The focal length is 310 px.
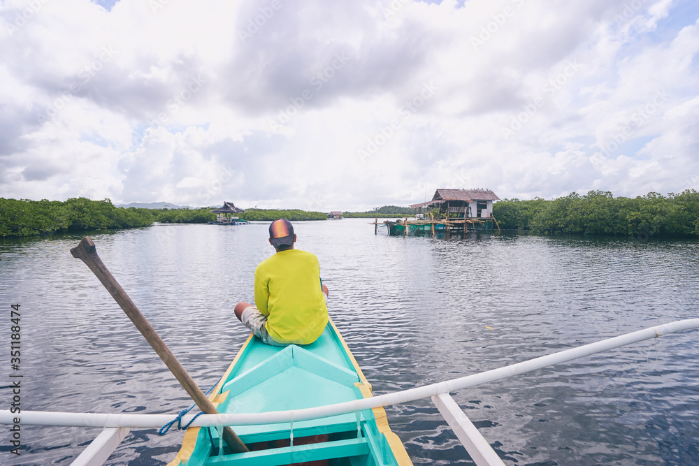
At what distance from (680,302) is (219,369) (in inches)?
552

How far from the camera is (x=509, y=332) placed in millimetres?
7691

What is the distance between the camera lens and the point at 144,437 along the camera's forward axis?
4.12m

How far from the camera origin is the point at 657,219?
36.1m

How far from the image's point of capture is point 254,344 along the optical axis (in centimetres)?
447

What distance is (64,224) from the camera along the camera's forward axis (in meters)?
49.0

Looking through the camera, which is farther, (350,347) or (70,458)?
(350,347)

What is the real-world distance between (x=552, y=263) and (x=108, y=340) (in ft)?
69.1

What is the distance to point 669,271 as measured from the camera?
15.1 meters

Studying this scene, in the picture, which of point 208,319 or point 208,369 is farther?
point 208,319

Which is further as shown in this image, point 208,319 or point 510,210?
point 510,210

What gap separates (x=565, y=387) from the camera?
524 centimetres

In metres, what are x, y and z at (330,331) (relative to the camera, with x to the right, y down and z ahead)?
(-0.30, 1.61, 5.00)

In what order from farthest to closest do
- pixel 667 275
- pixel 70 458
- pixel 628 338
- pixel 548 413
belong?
pixel 667 275, pixel 548 413, pixel 70 458, pixel 628 338

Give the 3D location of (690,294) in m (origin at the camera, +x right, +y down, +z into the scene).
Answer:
(12.26, 2.21, 11.02)

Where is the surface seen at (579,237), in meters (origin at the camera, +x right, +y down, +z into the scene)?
(29.18, 0.53, 38.94)

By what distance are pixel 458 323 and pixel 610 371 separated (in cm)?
325

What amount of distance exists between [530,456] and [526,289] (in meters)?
9.55

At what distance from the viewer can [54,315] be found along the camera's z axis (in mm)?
9023

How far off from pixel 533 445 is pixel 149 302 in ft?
36.7

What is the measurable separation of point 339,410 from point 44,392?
6157 millimetres

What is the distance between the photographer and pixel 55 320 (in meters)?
8.63

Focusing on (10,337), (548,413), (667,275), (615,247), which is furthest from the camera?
(615,247)
